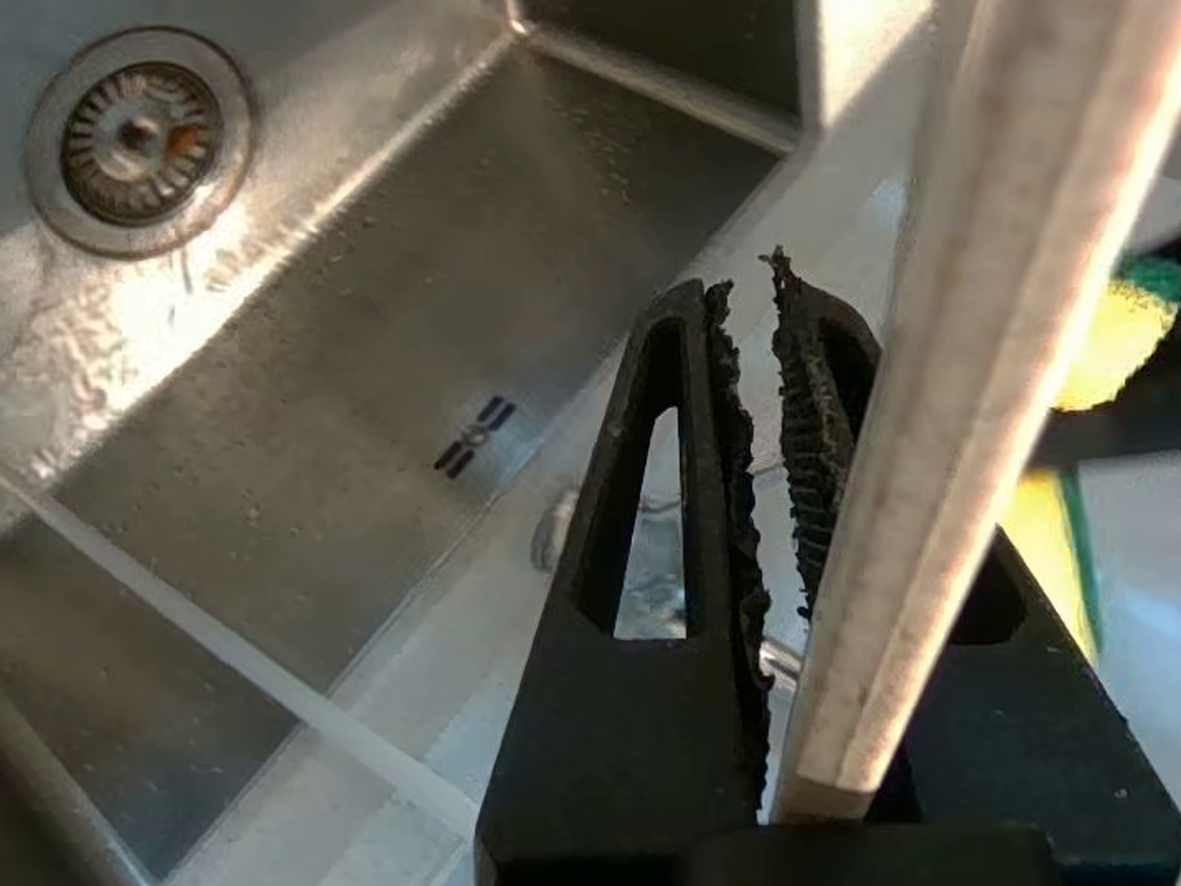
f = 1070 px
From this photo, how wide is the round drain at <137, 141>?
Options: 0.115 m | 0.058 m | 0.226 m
0.115 m
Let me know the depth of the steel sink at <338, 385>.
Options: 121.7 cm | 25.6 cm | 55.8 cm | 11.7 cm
55.8 cm
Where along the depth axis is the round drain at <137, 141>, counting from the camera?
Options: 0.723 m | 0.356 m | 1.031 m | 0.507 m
0.507 m
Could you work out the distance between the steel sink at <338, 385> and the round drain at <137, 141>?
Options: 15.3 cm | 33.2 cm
15.3 cm
